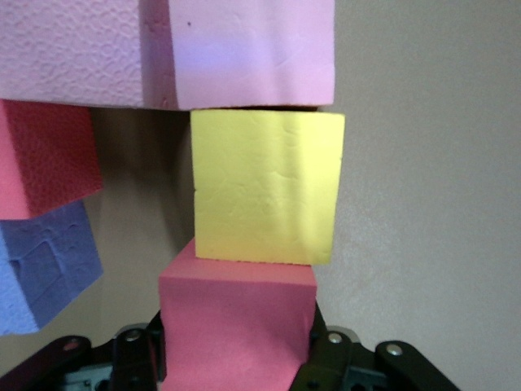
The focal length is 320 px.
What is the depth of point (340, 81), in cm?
16.8
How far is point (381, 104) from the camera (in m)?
0.17
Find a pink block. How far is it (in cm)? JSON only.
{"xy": [256, 52], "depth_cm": 11.3}
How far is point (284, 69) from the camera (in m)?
0.11
